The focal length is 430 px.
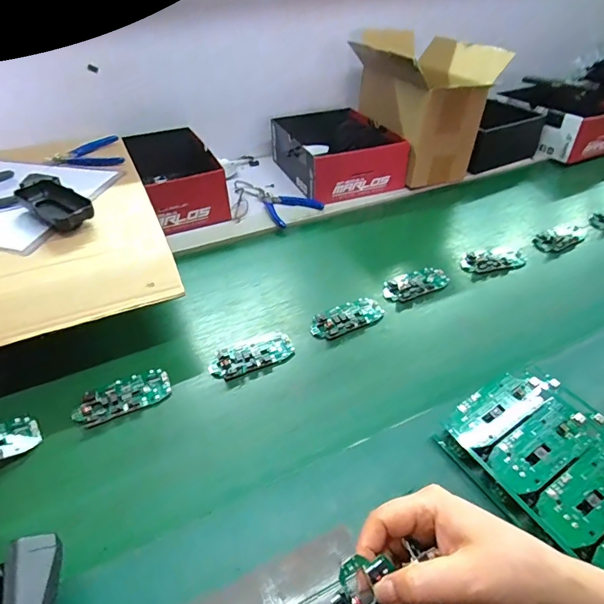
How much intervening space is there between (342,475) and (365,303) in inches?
9.32

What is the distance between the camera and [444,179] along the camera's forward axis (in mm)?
806

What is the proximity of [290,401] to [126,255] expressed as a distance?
0.260 m

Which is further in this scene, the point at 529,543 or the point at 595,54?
the point at 595,54

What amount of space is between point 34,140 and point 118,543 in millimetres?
835

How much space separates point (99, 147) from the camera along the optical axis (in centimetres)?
71.9

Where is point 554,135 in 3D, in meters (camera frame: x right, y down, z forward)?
(0.506, -0.333, 0.860)

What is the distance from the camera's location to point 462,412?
0.413 m

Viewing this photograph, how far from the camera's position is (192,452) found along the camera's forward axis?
1.396 ft

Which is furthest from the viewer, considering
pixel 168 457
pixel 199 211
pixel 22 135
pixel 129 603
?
pixel 22 135

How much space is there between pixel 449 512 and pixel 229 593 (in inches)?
6.70

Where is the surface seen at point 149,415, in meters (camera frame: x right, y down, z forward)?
(-0.161, 0.119, 0.451)

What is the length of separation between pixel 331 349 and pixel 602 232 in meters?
0.543

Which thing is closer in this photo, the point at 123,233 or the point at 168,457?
the point at 168,457

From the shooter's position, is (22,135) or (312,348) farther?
(22,135)

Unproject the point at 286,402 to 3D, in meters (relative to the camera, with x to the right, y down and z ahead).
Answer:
(-0.017, 0.110, 0.467)

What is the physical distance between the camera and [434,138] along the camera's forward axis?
73.4cm

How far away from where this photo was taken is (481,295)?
2.079 ft

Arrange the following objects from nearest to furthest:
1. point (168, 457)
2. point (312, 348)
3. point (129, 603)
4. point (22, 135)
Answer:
point (129, 603)
point (168, 457)
point (312, 348)
point (22, 135)

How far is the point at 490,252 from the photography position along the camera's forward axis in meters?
0.665

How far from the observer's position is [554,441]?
1.257ft

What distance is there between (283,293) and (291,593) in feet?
1.200

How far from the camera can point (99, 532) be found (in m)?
0.361
